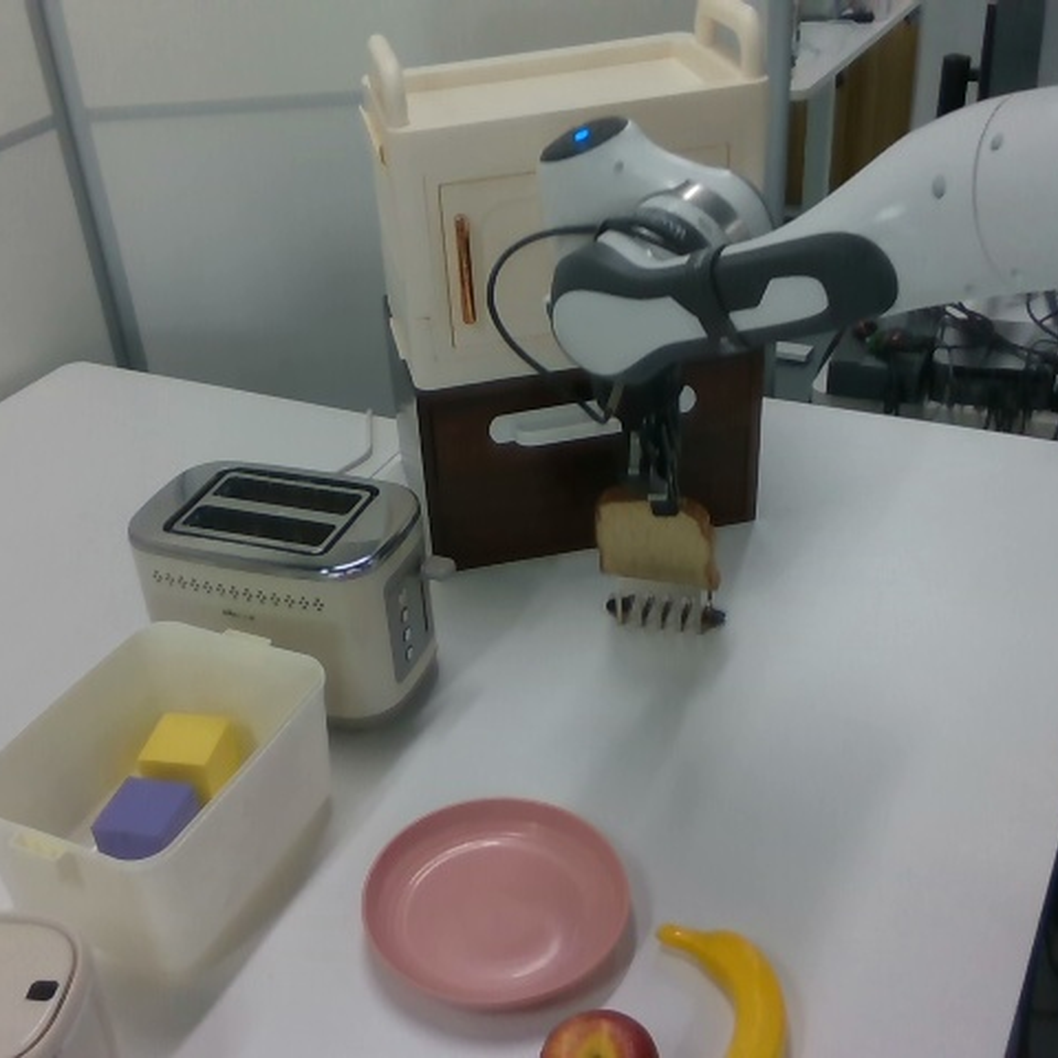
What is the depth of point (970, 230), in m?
0.73
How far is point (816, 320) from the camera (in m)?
0.80
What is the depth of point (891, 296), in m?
0.78
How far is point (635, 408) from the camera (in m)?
1.09
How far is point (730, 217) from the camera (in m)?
0.92
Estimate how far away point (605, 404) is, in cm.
110.3
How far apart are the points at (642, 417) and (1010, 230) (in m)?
0.41
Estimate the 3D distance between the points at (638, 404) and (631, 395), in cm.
1.0
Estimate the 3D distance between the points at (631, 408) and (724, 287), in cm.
26.9
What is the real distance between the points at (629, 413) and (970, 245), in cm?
38.6
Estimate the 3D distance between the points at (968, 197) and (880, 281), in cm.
6.5
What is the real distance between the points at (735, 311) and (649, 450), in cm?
29.0
